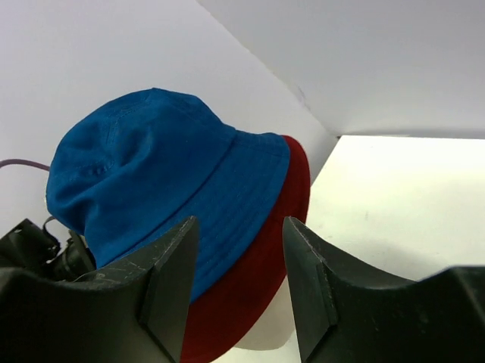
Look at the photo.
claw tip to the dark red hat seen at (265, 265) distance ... 7.6 cm
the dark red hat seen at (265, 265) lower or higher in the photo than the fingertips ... lower
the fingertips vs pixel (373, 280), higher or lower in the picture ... higher
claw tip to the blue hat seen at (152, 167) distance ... 8.8 cm
